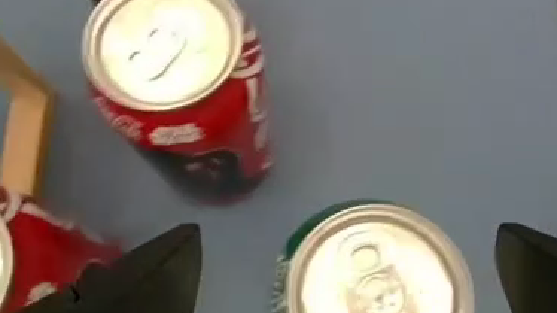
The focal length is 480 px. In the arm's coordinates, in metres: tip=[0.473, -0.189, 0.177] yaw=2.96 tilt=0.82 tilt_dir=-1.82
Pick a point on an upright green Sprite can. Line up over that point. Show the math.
Upright green Sprite can: pixel (374, 298)
Where the gripper would land: (332, 280)
Gap right in the picture ≈ 0.012 m
Gap up in the picture ≈ -0.005 m
Picture right, in the arm's axes = (cos(yaw), sin(yaw)) = (cos(2.96), sin(2.96)) = (-0.984, 0.181)
Picture up, in the arm's axes = (-sin(yaw), cos(yaw)) = (-0.181, -0.984)
Move = gap right × picture right + gap up × picture up = 0.012 × (-0.984, 0.181) + (-0.005) × (-0.181, -0.984) = (-0.011, 0.007) m
Goal = tip + move = (0.473, -0.189) + (-0.011, 0.007) = (0.462, -0.182) m
Distance to move = √((-0.011)² + 0.007²) = 0.013 m
Lined up before the move (within 0.02 m)? 0.013 < 0.02, so yes
